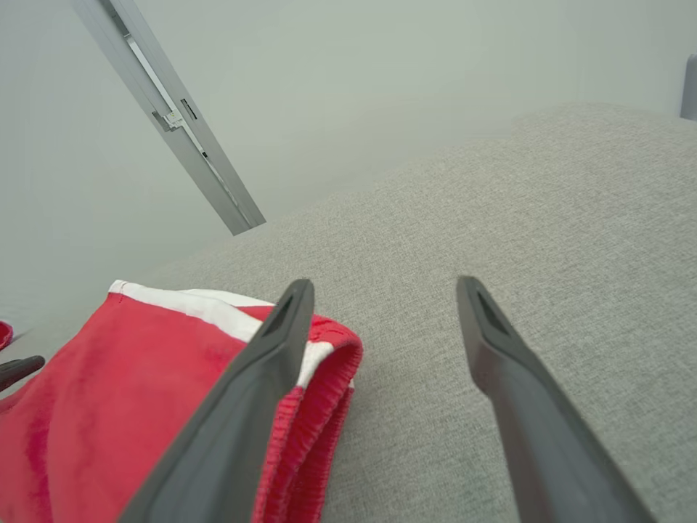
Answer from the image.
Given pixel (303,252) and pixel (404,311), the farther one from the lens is pixel (303,252).
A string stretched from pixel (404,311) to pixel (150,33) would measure 61.2 cm.
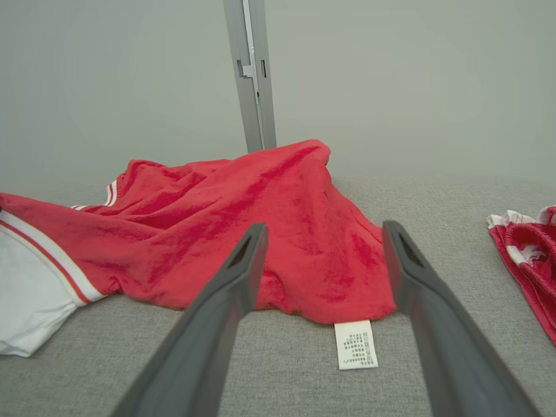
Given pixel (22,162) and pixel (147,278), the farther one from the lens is pixel (22,162).
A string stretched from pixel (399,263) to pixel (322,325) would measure 14.1 cm.
